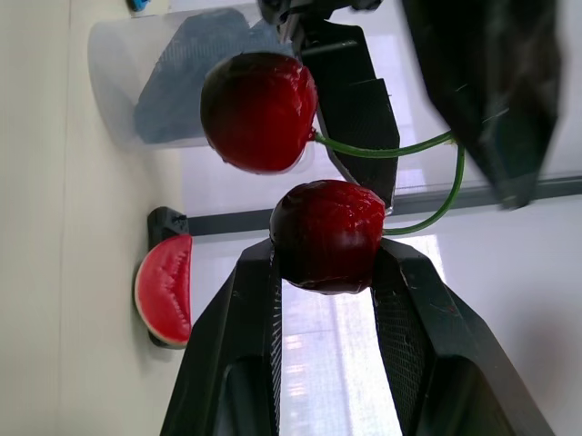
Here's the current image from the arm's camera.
camera range to the free cherry near (259, 111):
4 inches
closest between the held cherry near (327, 234) and the spot at pixel (362, 51):
the held cherry near (327, 234)
farther target (the spot at pixel (310, 103), the spot at pixel (269, 281)):
the spot at pixel (310, 103)
camera depth of the spot at pixel (56, 262):
11 inches
sensor-to-spot at pixel (353, 125) distance:
5 inches
estimated depth of the spot at pixel (480, 114):
3 inches
